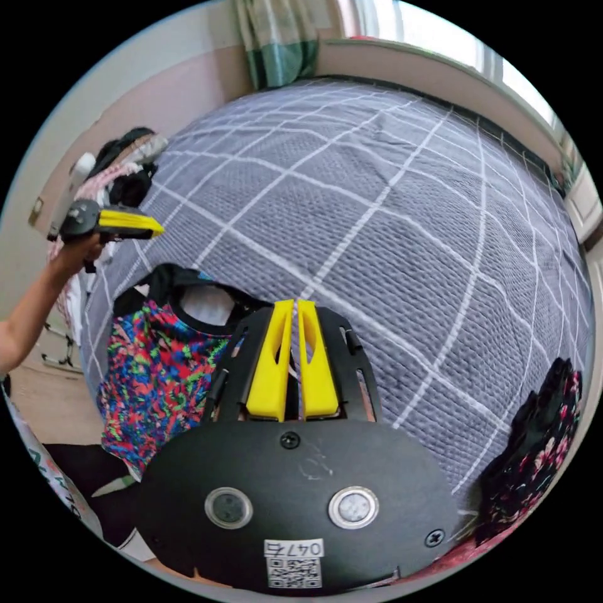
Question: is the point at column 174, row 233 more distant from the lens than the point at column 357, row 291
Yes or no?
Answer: Yes

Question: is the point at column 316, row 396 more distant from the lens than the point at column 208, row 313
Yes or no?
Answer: No

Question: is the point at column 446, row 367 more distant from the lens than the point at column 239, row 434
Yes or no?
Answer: Yes

